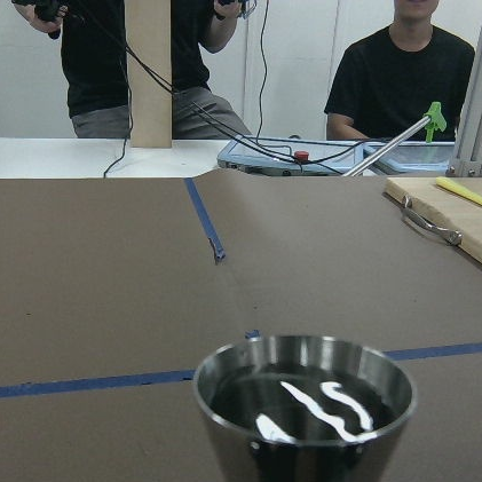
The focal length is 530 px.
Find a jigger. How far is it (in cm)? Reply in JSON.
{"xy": [307, 412], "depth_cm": 12.5}
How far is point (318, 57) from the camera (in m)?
2.505
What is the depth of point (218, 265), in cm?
44.8
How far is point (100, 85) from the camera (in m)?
1.461
